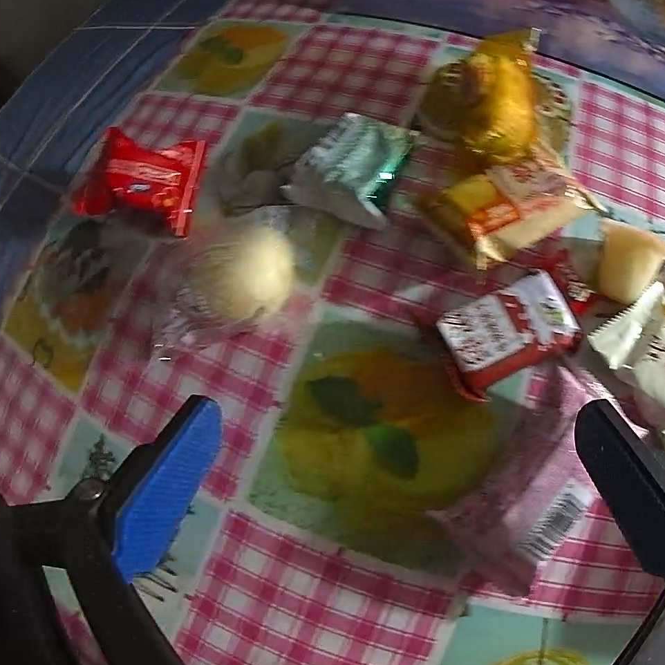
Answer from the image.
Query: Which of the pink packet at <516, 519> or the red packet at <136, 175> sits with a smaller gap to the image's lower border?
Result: the pink packet
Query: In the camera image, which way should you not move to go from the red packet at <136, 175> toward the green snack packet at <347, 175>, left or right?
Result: left
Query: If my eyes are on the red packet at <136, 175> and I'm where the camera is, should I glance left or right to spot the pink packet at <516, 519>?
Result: right
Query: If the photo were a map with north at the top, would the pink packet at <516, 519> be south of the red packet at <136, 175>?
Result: yes
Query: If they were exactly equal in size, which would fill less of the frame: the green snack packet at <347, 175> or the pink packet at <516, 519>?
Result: the green snack packet
